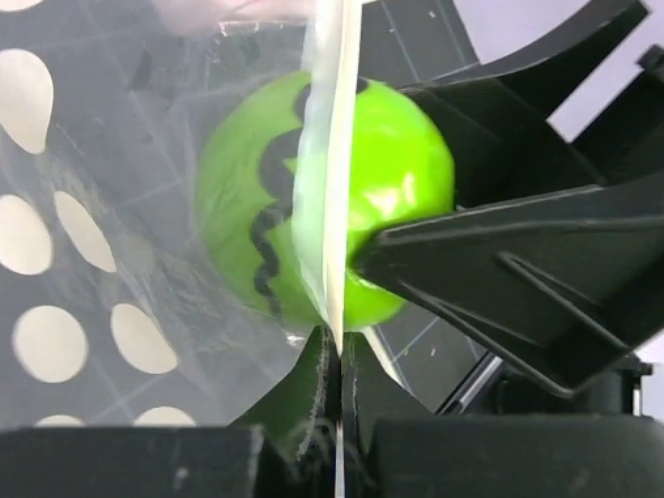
- Next, the distance between the green fruit at (400, 154) and the spot at pixel (411, 411).
- 7.7 cm
- What depth does the camera see the spot at pixel (516, 239) at?
- 12.8 cm
- What depth would a depth sensor at the camera report for the green fruit at (400, 154)?
- 13.9 cm
- Could you estimate how far the spot at pixel (527, 178) is from the camera?
- 20.2 cm
- Can you tell me which is farther away, the spot at pixel (411, 411) or the spot at pixel (446, 233)?
- the spot at pixel (446, 233)
- Estimate, in the real 3D scene, the distance from the spot at pixel (516, 239) to the spot at pixel (447, 293).
- 2.4 cm
